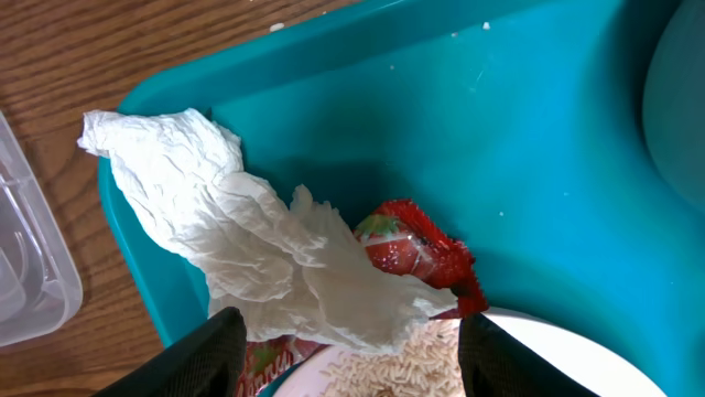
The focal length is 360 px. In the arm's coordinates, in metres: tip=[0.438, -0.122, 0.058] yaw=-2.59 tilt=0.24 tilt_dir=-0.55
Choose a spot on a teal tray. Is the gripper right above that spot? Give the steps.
Teal tray: pixel (388, 103)
Where the gripper would land: (355, 301)
Gap right in the picture: about 0.006 m
Gap up in the picture: about 0.058 m
Picture right, in the arm's axes = (cos(yaw), sin(yaw)) = (cos(-2.59), sin(-2.59)) = (-0.852, -0.524)
Picture up, in the arm's axes = (-sin(yaw), cos(yaw)) = (0.524, -0.852)
Move = gap right * picture right + gap up * picture up = 0.006 * (-0.852, -0.524) + 0.058 * (0.524, -0.852) = (0.025, -0.053) m
Goal = tip + move = (0.438, -0.122) + (0.025, -0.053) = (0.463, -0.175) m
Length of the move = sqrt(0.025^2 + (-0.053)^2) = 0.059 m
Lined up (within 0.02 m)? 0.059 >= 0.02, so no
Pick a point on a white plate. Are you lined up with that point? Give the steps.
White plate: pixel (586, 362)
Where the gripper would land: (355, 301)
Gap right in the picture: about 0.087 m
Gap up in the picture: about -0.037 m
Picture right, in the arm's axes = (cos(yaw), sin(yaw)) = (cos(-2.59), sin(-2.59)) = (-0.852, -0.524)
Picture up, in the arm's axes = (-sin(yaw), cos(yaw)) = (0.524, -0.852)
Move = gap right * picture right + gap up * picture up = 0.087 * (-0.852, -0.524) + (-0.037) * (0.524, -0.852) = (-0.094, -0.014) m
Goal = tip + move = (0.438, -0.122) + (-0.094, -0.014) = (0.344, -0.136) m
Length of the move = sqrt((-0.094)^2 + (-0.014)^2) = 0.095 m
Lined up (within 0.02 m)? 0.095 >= 0.02, so no
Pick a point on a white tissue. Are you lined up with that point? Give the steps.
White tissue: pixel (282, 260)
Where the gripper would land: (355, 301)
Gap right in the picture: about -0.027 m
Gap up in the picture: about 0.006 m
Picture right, in the arm's axes = (cos(yaw), sin(yaw)) = (cos(-2.59), sin(-2.59)) = (-0.852, -0.524)
Picture up, in the arm's axes = (-sin(yaw), cos(yaw)) = (0.524, -0.852)
Move = gap right * picture right + gap up * picture up = -0.027 * (-0.852, -0.524) + 0.006 * (0.524, -0.852) = (0.026, 0.009) m
Goal = tip + move = (0.438, -0.122) + (0.026, 0.009) = (0.464, -0.113) m
Length of the move = sqrt(0.026^2 + 0.009^2) = 0.028 m
Lined up (within 0.02 m)? 0.028 >= 0.02, so no
